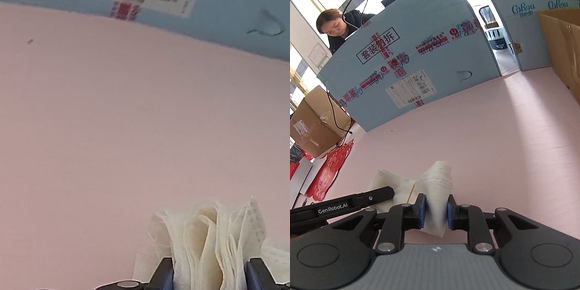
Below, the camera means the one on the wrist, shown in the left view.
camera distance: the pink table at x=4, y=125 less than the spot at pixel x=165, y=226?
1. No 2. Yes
1. No
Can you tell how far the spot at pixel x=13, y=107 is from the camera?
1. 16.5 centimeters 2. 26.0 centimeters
2. 26.0 centimeters
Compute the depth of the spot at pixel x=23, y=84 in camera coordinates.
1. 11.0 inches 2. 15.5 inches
1. 11.0 inches
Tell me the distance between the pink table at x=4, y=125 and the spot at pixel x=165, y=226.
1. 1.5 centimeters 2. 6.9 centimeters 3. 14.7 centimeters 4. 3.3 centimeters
3. 14.7 centimeters
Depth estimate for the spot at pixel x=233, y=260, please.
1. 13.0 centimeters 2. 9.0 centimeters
1. 13.0 centimeters
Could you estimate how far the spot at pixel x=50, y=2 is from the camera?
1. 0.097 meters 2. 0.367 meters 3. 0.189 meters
2. 0.367 meters
